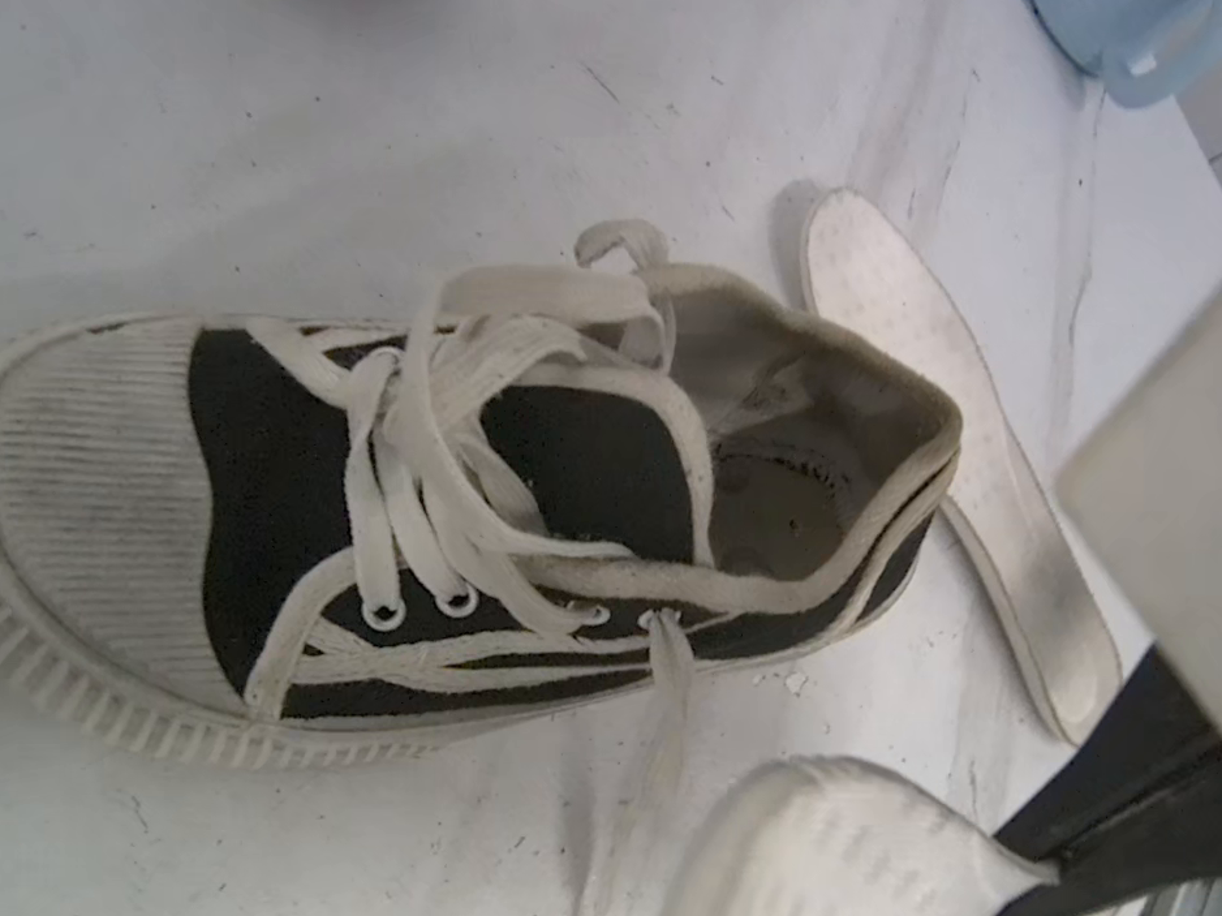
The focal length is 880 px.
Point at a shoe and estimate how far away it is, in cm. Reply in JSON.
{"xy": [345, 538], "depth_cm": 17.5}
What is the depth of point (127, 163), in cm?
21.1
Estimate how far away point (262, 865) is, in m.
0.20
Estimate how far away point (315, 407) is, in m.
0.18
